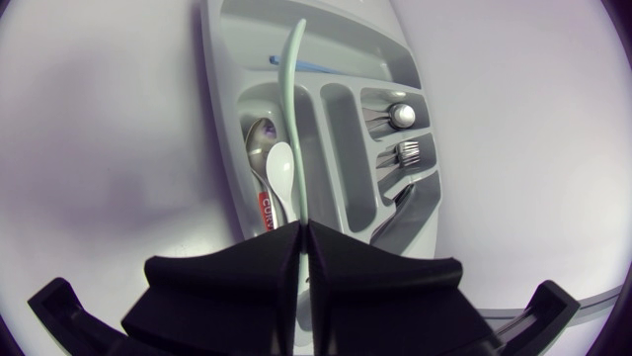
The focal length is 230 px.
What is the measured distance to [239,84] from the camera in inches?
4.80

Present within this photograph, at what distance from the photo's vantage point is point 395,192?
10.89 inches

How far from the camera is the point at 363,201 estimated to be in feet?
0.660

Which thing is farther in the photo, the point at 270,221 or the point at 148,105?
the point at 270,221

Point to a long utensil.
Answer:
(289,87)

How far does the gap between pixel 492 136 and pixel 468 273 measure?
45.4 cm

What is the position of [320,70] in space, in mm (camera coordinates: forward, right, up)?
(223, 14, 102)

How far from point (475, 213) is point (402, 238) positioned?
0.472m

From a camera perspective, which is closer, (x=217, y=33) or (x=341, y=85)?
(x=217, y=33)

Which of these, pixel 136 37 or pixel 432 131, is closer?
pixel 136 37

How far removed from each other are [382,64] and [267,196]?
0.322m

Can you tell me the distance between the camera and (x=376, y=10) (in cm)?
41.8

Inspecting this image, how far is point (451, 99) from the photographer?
52.2 cm

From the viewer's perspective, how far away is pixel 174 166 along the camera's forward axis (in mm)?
123

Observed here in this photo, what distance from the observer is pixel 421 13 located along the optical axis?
19.67 inches

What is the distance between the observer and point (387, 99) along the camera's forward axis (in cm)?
30.4

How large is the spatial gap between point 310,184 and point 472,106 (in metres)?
0.581

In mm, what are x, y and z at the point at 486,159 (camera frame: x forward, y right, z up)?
(481, 502, 20)
